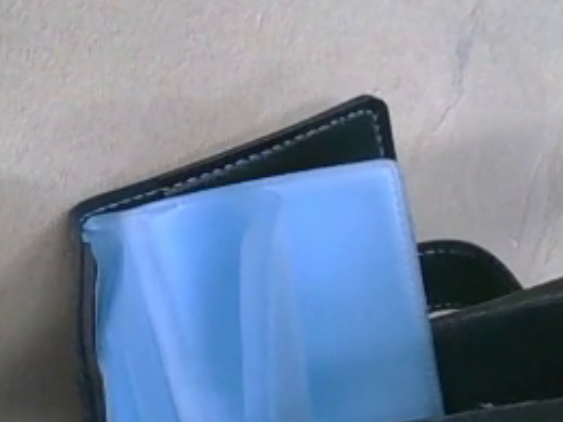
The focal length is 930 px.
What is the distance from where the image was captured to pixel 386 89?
262 mm

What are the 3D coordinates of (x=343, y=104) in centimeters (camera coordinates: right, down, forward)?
(1.4, -2.6, 24.4)

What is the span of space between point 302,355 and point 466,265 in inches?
2.40

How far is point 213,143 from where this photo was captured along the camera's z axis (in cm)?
22.4

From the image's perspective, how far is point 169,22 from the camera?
0.213 m

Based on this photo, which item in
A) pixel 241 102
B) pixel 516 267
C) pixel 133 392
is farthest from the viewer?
pixel 516 267

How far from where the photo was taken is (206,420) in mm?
186

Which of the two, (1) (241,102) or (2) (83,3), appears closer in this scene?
(2) (83,3)

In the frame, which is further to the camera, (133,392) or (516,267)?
(516,267)

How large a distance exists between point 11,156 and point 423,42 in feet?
0.420

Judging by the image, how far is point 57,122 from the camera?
0.640ft

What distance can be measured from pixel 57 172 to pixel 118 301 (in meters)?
0.031

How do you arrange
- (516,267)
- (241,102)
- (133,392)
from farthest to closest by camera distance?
(516,267), (241,102), (133,392)

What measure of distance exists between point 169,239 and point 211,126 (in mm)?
42

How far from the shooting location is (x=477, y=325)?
0.654 ft

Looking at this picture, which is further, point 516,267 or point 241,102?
point 516,267

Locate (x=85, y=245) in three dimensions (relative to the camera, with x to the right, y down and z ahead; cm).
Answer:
(-4.2, 0.7, 19.4)

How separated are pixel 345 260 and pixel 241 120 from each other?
0.175ft

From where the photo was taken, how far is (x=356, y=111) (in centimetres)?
24.2

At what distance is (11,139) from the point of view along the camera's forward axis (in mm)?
188

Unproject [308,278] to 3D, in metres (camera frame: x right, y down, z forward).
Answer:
(0.005, 0.014, 0.190)

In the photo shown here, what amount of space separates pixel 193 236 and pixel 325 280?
28mm

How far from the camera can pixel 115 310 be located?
0.189m
